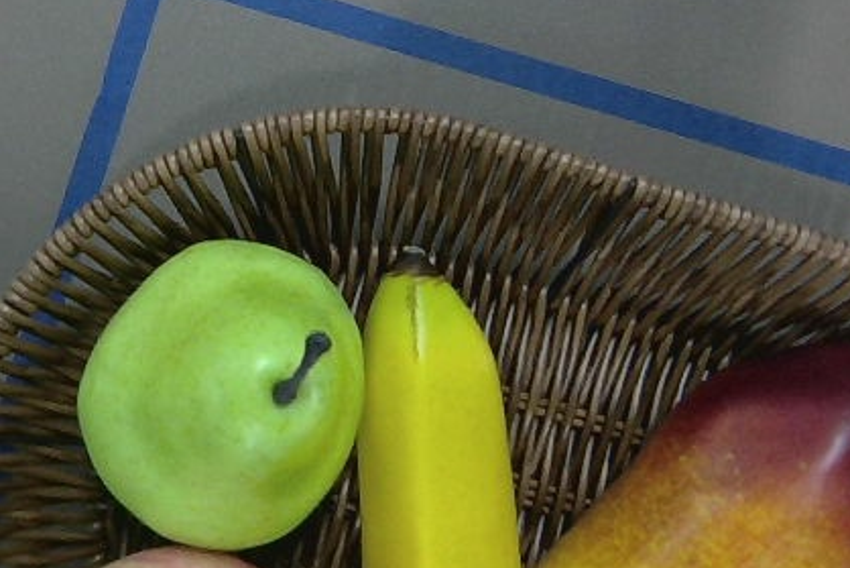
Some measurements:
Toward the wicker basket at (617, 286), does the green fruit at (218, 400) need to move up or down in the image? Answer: up
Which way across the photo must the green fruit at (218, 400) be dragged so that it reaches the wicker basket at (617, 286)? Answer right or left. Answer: right
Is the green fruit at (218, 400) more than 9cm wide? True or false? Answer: false
